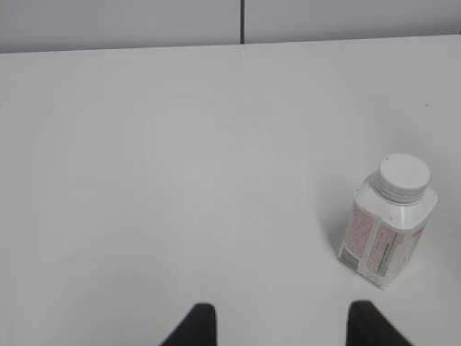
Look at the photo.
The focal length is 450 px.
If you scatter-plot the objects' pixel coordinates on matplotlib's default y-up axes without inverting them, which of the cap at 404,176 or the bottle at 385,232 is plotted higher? The bottle.
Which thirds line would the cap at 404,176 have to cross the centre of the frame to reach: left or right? Left.
